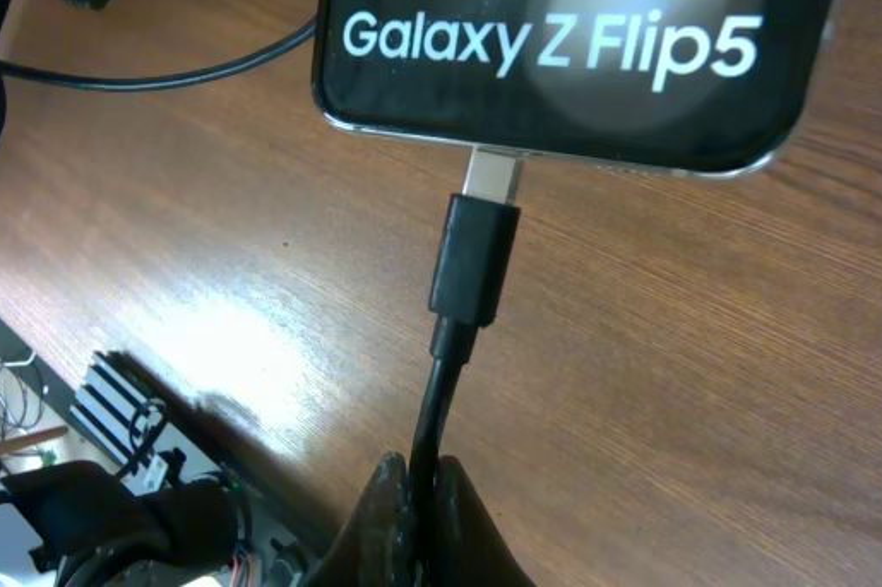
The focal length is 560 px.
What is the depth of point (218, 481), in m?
0.399
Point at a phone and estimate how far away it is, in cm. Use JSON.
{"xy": [632, 67], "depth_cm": 6.8}
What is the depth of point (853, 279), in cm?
27.7
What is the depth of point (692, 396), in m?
0.303
